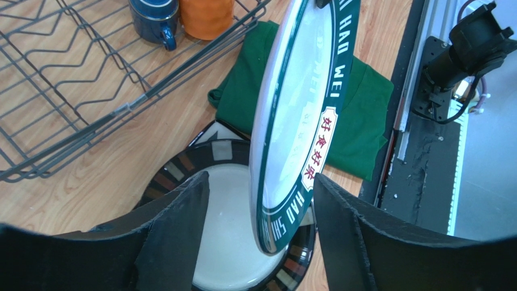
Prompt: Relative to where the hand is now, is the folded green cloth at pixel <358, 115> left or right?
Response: right

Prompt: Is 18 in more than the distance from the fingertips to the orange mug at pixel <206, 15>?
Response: yes

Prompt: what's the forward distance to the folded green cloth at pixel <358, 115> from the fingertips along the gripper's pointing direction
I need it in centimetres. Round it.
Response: 24

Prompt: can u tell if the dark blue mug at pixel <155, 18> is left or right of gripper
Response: left

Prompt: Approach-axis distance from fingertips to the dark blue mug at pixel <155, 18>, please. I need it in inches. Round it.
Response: 11

